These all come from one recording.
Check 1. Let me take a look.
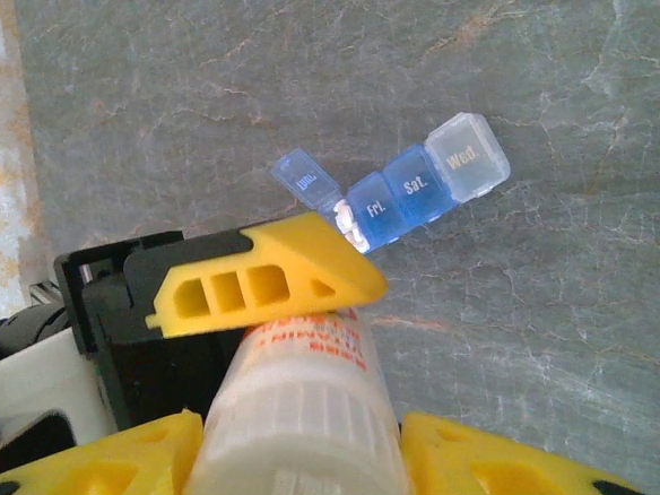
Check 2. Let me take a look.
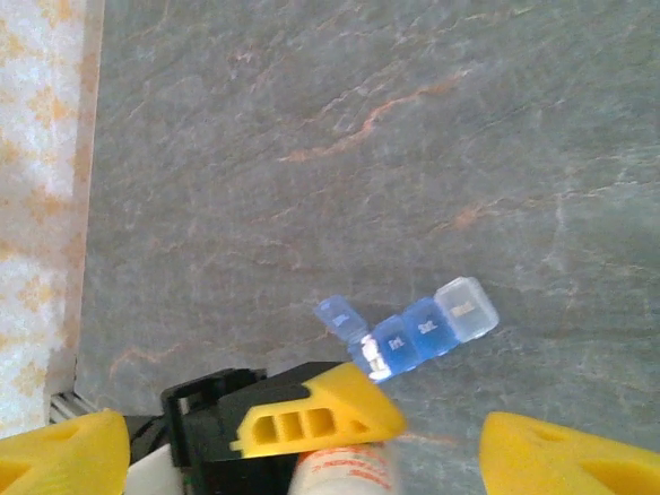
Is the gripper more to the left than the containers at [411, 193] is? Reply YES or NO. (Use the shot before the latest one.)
YES.
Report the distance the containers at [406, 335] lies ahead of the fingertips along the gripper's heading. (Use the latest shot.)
20.3 centimeters.
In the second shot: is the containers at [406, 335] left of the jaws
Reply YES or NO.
NO.
